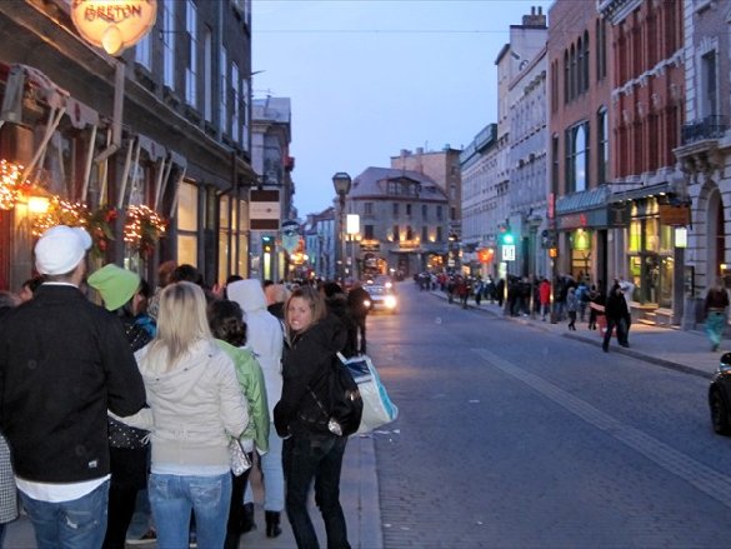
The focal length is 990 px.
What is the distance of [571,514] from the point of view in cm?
824

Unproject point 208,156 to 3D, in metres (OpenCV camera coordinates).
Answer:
(-3.91, -2.92, 24.34)

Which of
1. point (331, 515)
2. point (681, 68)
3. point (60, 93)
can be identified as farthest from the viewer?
point (681, 68)

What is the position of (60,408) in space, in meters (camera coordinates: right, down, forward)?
(-1.26, 0.55, 4.01)

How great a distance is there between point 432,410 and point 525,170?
50245 mm

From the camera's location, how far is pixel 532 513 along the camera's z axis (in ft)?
27.2

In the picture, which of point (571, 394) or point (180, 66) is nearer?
point (571, 394)

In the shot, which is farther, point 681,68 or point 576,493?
point 681,68

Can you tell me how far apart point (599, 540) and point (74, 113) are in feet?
26.0

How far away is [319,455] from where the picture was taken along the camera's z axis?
5974mm

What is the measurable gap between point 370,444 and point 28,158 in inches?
207

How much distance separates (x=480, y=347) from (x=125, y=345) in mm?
23029

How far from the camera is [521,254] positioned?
64.4 m

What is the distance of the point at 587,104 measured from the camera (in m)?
46.0

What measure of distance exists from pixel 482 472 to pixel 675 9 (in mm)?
27564

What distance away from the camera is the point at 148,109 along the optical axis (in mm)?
17146

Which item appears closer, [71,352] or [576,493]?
[71,352]

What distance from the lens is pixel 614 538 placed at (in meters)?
7.51

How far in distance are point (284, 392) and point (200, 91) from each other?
747 inches

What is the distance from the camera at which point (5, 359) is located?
13.3 feet

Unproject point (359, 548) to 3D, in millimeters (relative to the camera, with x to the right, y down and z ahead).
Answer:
(-45, 1919, 6914)

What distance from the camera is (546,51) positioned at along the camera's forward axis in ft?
184

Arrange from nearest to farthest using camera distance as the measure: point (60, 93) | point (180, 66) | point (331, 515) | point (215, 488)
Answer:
1. point (215, 488)
2. point (331, 515)
3. point (60, 93)
4. point (180, 66)
